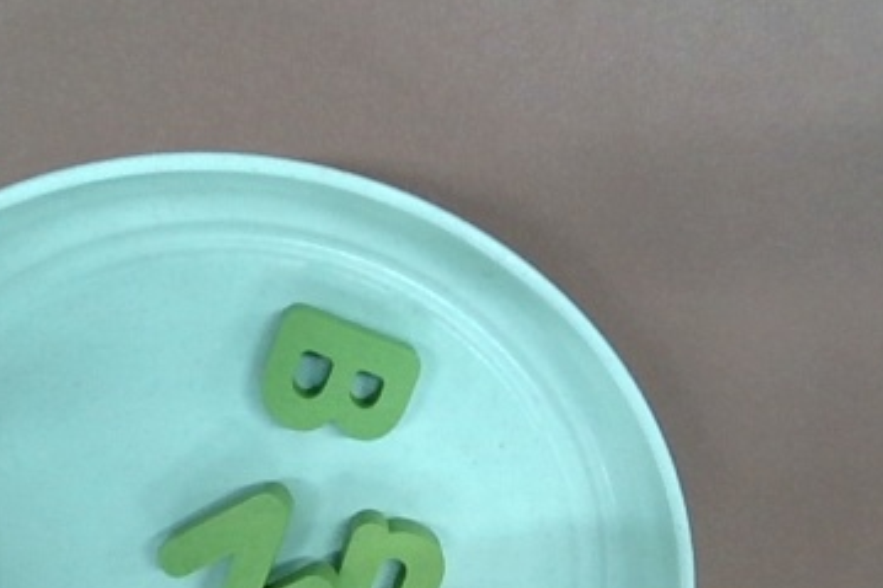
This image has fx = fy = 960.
The real width of the small green letter at (338, 375) is roughly 3.1 centimetres.
